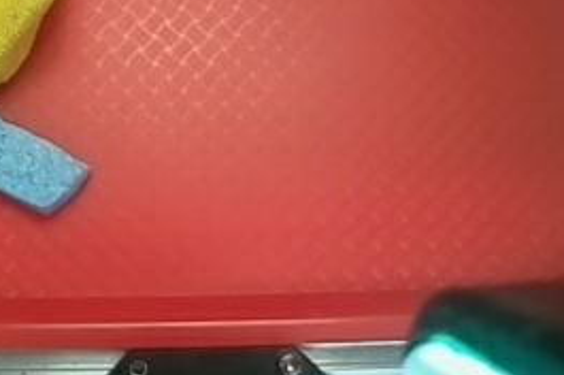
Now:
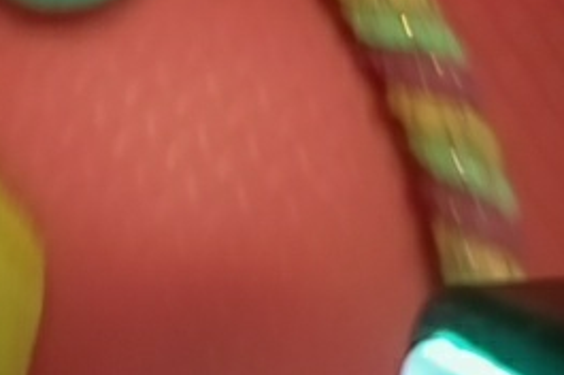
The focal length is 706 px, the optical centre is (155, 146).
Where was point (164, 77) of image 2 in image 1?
out of view
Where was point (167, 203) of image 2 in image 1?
out of view
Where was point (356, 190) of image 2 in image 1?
out of view
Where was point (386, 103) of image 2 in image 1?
out of view
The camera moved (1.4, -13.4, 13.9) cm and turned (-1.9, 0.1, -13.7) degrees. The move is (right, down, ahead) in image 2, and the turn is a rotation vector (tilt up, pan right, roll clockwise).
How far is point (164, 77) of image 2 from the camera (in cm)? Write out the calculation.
In image 1: out of view, so can't triangulate
Estimated depth ≈ 15.2 cm
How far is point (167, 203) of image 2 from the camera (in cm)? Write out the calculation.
In image 1: out of view, so can't triangulate
Estimated depth ≈ 15.0 cm
